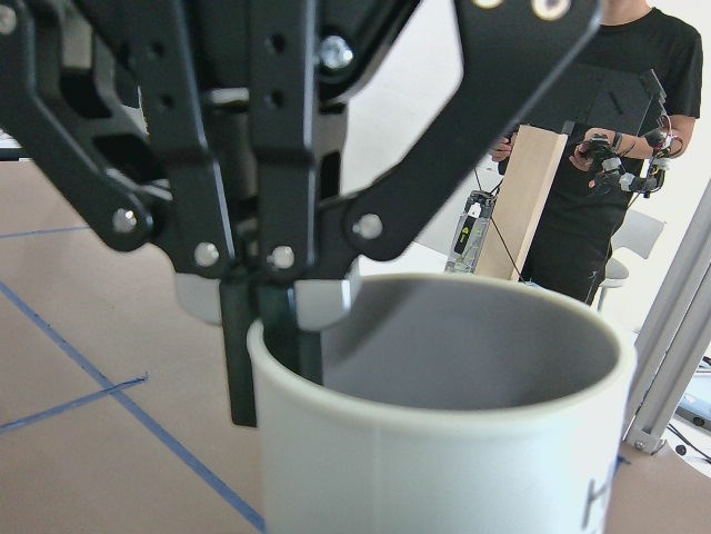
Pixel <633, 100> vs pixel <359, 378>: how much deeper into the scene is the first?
Approximately 90.3 cm
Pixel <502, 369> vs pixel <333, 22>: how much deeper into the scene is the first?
Approximately 5.2 cm
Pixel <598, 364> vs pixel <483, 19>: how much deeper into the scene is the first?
Approximately 3.2 cm
